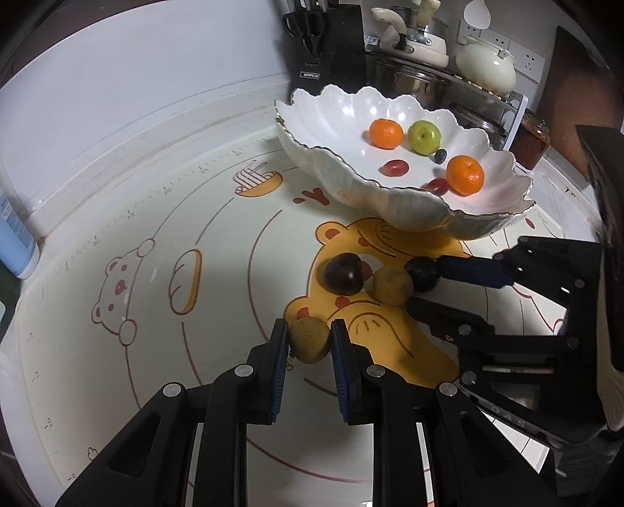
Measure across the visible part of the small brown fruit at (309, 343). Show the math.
Actual span ~ 2.3 cm
Endpoints: (308, 316), (311, 363)
Apparent span = sqrt((311 - 308)**2 + (363 - 316)**2) = 47 px
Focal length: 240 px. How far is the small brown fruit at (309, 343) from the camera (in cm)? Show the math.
Depth = focal length * actual span / apparent span = 240 * 2.3 / 47 = 11.7 cm
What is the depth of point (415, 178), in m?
0.240
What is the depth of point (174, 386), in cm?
6.6
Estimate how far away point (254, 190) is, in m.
0.220
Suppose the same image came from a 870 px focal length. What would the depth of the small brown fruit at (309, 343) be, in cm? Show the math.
Depth = focal length * actual span / apparent span = 870 * 2.3 / 47 = 42.6 cm
